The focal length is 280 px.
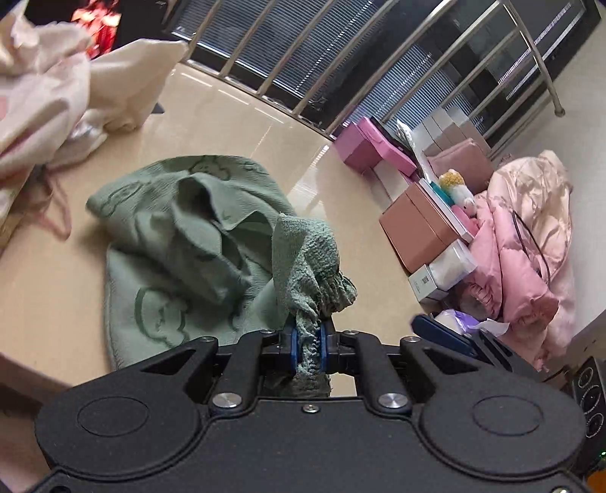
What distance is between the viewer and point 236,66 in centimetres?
67.4

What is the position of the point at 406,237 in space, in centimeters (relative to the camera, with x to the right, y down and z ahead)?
(19.7, -2.7, 55.7)

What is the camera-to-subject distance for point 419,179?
703 millimetres

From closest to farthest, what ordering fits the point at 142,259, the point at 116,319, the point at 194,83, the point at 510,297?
the point at 116,319
the point at 142,259
the point at 510,297
the point at 194,83

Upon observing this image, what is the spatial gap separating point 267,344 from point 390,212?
56.3 cm

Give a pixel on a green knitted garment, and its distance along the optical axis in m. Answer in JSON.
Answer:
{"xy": [182, 243], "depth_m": 0.197}

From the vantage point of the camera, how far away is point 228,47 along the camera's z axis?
63.2cm

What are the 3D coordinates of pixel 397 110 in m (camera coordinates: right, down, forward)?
(0.282, -0.453, 0.810)

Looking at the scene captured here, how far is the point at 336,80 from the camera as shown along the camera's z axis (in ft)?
2.582

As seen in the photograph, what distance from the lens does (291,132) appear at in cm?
68.2

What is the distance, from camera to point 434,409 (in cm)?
5.3

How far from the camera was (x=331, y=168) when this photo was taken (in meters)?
0.680

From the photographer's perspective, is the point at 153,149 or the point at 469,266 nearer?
the point at 153,149

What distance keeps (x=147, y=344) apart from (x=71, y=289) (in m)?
0.074

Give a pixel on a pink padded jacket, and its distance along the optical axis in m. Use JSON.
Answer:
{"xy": [527, 250], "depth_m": 0.447}

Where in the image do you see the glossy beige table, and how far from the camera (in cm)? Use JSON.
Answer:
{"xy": [235, 125], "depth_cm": 51.3}

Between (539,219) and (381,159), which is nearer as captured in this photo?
(539,219)

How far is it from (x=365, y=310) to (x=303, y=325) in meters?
0.268

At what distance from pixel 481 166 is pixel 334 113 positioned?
48.1 centimetres

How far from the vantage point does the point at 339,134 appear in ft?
2.836
